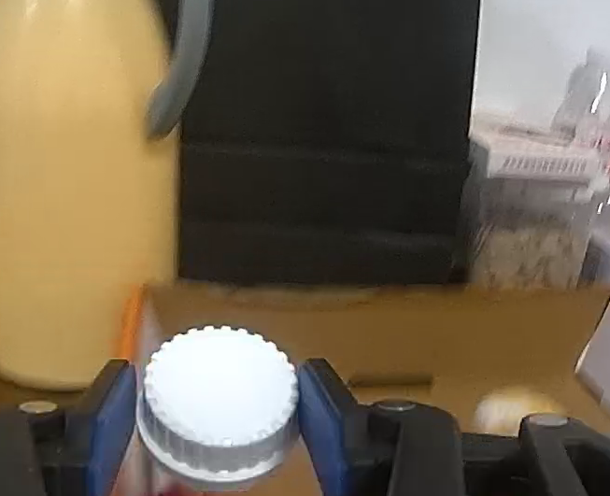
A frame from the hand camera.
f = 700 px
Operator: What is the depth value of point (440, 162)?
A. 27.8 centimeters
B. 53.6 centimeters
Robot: B
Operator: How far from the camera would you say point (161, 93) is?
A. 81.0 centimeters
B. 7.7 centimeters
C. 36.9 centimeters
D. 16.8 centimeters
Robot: C
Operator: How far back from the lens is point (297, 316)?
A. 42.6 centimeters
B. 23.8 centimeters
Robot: A
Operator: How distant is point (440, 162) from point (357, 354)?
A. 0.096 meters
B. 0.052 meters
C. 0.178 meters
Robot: C
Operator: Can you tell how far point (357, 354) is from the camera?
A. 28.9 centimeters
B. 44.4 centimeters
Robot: B
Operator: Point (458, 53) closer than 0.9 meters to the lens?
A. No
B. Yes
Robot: B
